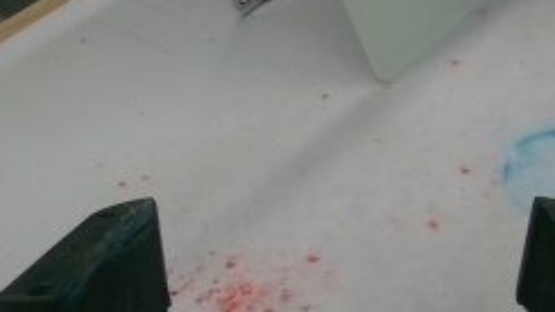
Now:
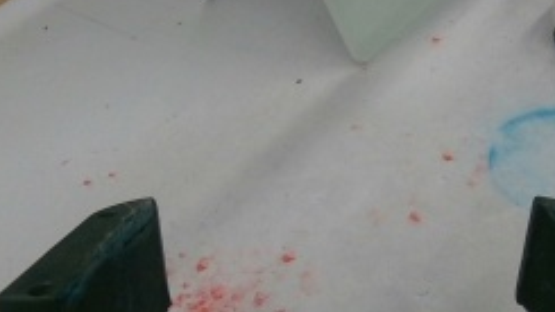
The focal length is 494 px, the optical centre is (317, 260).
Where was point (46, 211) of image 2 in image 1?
[82, 209]
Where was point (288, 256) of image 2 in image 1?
[314, 256]
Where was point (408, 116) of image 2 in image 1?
[428, 132]
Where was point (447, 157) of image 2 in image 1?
[464, 170]
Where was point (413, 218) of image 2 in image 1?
[432, 225]
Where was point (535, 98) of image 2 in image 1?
[548, 118]
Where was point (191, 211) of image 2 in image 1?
[221, 213]
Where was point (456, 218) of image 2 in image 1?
[472, 226]
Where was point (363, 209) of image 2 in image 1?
[385, 215]
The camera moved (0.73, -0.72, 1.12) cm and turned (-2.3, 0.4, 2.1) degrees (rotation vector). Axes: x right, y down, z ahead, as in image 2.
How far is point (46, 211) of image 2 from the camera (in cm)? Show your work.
In image 1: (82, 209)
Lens distortion: small
Corrected for the turn = (82, 209) rotated by (2.3, -0.4, -2.1) degrees = (75, 197)
Shift in x = 75 - 46 = 29 px
Pixels from centre = 75 - 317 = -242 px
Depth = (focal length * move right - pixels from centre * move ahead) / shift = (494 * 0.73 - (-242) * 1.12) / 29 = (360.62 - (-271.04)) / 29 = 631.66 / 29 = 21.8 cm
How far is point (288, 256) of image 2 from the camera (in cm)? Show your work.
In image 1: (314, 256)
Lens distortion: small
Corrected for the turn = (314, 256) rotated by (2.3, -0.4, -2.1) degrees = (310, 236)
Shift in x = 310 - 288 = 22 px
Pixels from centre = 310 - 317 = -7 px
Depth = (focal length * move right - pixels from centre * move ahead) / shift = (494 * 0.73 - (-7) * 1.12) / 22 = (360.62 - (-7.84)) / 22 = 368.46 / 22 = 16.7 cm
